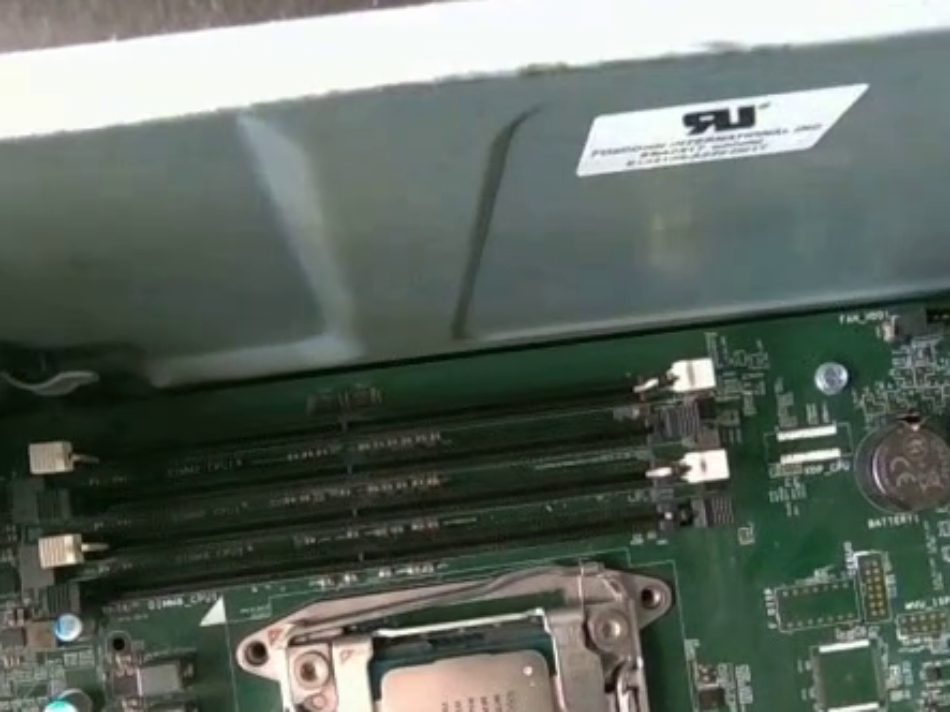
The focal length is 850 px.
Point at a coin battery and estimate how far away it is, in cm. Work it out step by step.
Pixel: (899, 466)
Endpoints: (906, 414), (906, 511)
Apparent size = 511 - 414 = 97 px
Real size ≈ 2.3 cm
Depth = focal length × real size / apparent size = 850 × 2.3 / 97 = 20.2 cm
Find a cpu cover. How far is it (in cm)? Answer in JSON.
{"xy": [618, 685], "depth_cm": 19.5}
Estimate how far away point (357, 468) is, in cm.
19.9
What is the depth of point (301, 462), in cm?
20.0
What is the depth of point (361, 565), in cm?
19.8
